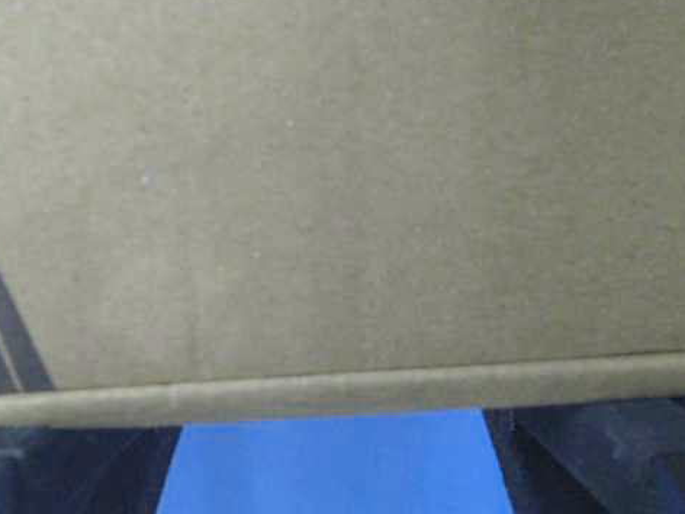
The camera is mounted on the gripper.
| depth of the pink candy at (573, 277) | No pink candy visible. |
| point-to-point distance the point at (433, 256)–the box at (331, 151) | 0.6 inches. |
